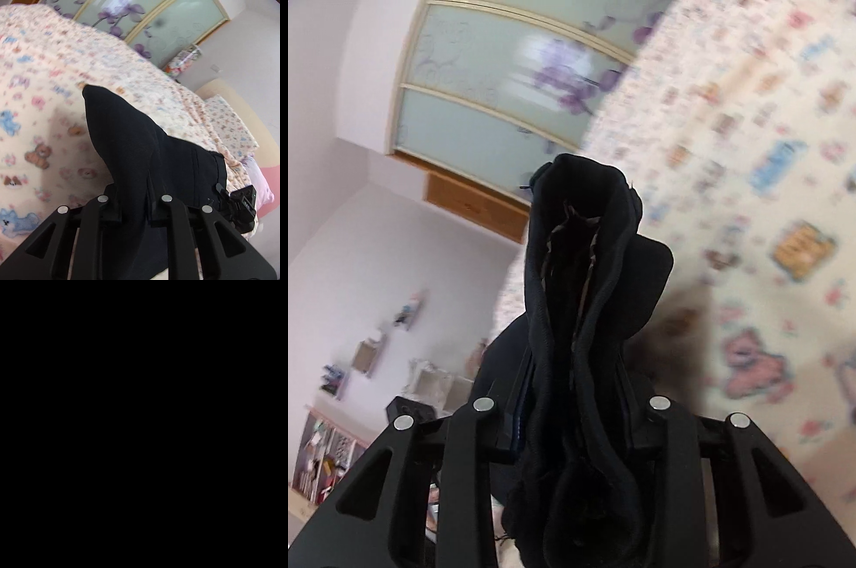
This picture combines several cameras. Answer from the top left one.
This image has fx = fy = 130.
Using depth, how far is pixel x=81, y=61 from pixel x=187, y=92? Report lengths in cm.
100.2 cm
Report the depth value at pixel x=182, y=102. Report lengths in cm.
96.0 cm
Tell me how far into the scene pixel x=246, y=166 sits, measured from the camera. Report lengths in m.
0.726 m
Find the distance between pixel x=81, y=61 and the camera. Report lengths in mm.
332 mm
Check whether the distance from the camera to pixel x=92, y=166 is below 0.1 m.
No
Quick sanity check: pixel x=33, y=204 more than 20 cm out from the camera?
No
